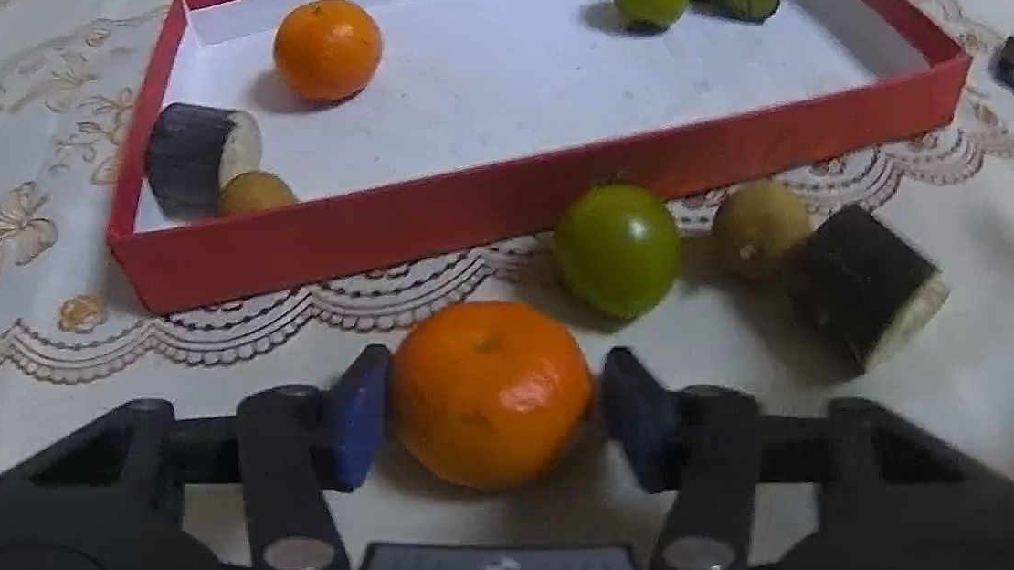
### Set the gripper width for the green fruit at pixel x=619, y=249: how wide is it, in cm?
3.4 cm

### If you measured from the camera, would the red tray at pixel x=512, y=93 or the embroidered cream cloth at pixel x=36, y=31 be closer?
the red tray

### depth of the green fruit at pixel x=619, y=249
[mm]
171 mm

